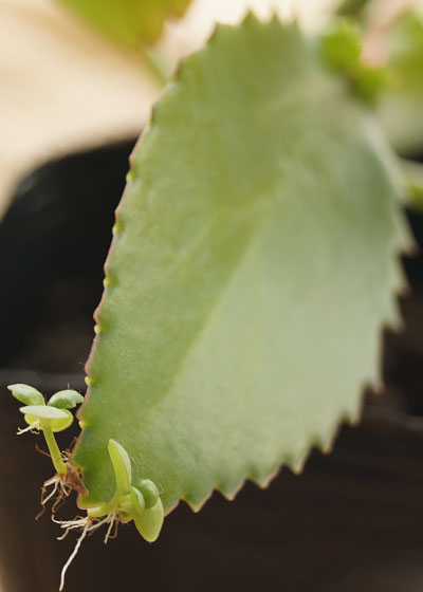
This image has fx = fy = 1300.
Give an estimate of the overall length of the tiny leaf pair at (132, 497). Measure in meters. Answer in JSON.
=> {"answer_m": 0.012}
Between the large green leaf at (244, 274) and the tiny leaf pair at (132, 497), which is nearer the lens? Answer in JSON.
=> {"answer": "tiny leaf pair"}
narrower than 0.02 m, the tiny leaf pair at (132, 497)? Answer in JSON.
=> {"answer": true}
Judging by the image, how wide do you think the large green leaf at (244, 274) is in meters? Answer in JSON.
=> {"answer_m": 0.042}
